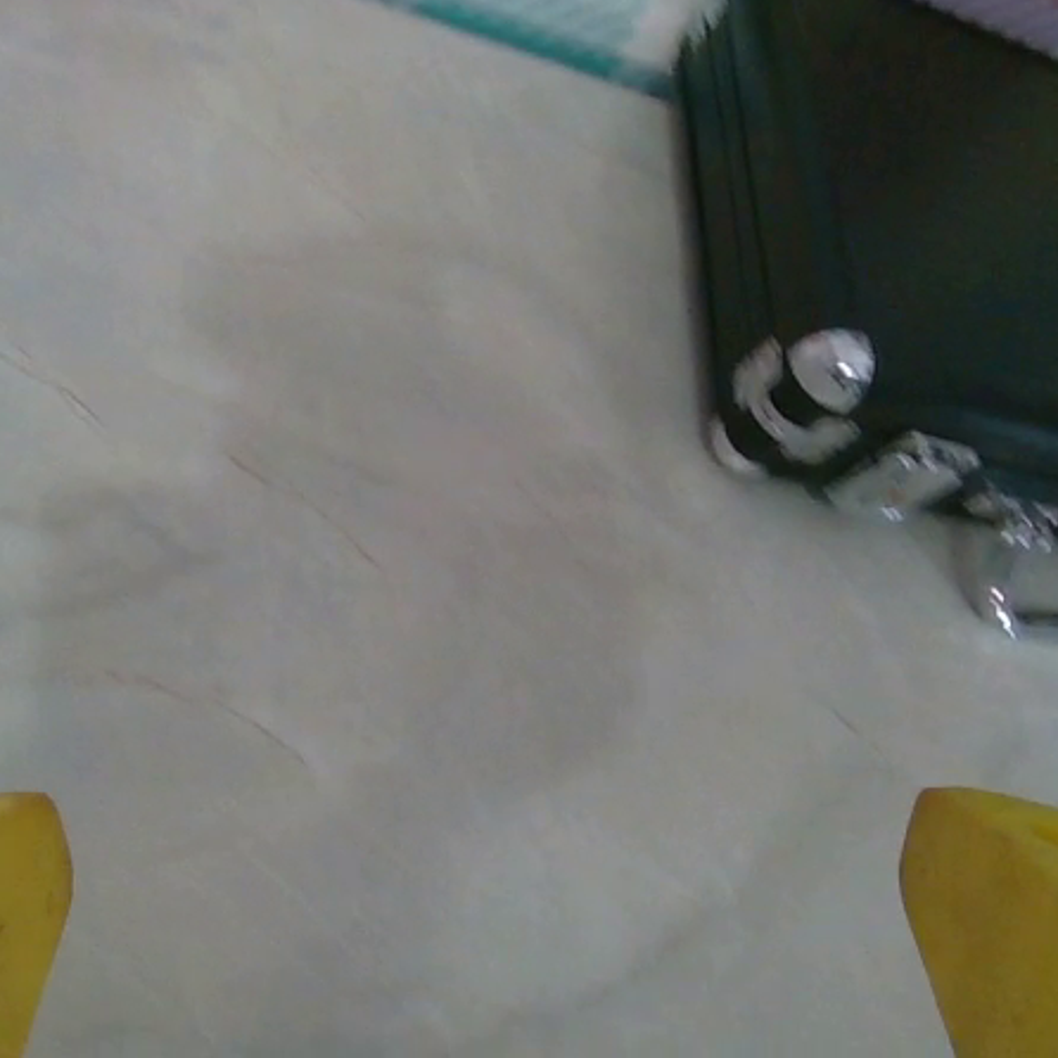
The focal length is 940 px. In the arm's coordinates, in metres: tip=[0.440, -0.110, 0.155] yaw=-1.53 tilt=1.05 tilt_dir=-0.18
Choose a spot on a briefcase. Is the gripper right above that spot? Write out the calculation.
Briefcase: pixel (971, 252)
Going straight down, the gripper lands at: (261, 960)
Error right in the picture: about 0.184 m
Error up in the picture: about 0.198 m
Picture right, in the arm's axes = (cos(yaw), sin(yaw)) = (cos(-1.53), sin(-1.53)) = (0.041, -0.999)
Picture up, in the arm's axes = (-sin(yaw), cos(yaw)) = (0.999, 0.041)
Move = error right * picture right + error up * picture up = 0.184 * (0.041, -0.999) + 0.198 * (0.999, 0.041) = (0.205, -0.176) m
Target = tip + move = (0.440, -0.110) + (0.205, -0.176) = (0.645, -0.286) m
Length of the move = sqrt(0.205^2 + (-0.176)^2) = 0.270 m
Lined up (within 0.02 m)? 0.270 >= 0.02, so no
